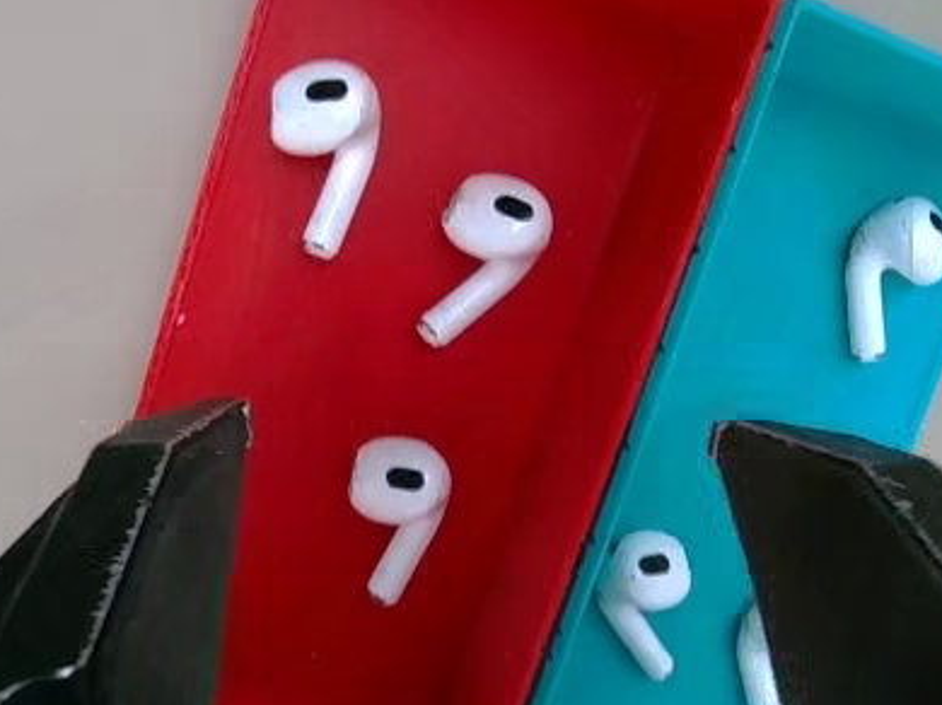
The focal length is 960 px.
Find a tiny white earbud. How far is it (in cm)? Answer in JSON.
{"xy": [906, 237], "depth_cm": 17.0}
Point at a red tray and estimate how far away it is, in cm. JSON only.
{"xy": [542, 42], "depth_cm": 15.9}
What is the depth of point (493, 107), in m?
0.160
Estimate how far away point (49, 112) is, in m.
0.152
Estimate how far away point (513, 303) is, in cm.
16.6
